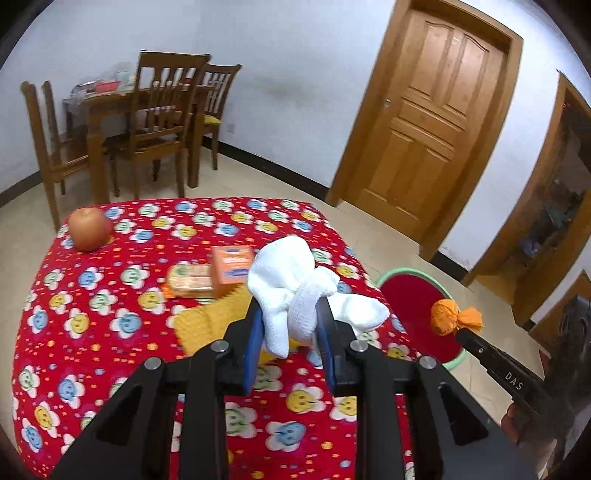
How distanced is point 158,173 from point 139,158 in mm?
712

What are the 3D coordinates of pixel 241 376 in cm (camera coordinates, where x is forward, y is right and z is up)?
(6.3, -1.7, -4.4)

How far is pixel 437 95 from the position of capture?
119.6 centimetres

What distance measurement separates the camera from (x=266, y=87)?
1.63 meters

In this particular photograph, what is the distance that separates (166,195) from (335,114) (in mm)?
1331

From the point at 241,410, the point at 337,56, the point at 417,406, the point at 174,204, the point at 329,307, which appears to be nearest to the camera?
the point at 417,406

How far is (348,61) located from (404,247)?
4.840ft

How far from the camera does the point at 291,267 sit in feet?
0.40

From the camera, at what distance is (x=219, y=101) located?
1.50 m

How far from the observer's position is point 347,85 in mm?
1334

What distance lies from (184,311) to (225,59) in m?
2.39

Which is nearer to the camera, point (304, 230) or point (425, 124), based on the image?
point (304, 230)

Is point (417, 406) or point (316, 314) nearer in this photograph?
point (417, 406)

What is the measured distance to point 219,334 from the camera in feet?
0.66

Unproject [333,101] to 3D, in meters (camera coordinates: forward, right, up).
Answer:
(1.445, 0.285, 1.024)

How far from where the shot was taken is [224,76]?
4.602 ft

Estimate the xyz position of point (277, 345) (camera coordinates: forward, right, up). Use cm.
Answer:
(10.5, -0.9, -5.2)

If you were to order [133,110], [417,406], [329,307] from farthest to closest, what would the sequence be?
[133,110] > [329,307] > [417,406]

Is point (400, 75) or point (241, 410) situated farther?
point (400, 75)

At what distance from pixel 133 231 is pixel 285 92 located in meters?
1.75

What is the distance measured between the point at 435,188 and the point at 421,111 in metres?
0.61

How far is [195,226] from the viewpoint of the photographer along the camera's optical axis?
35.6 centimetres

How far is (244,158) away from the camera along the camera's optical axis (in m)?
2.04
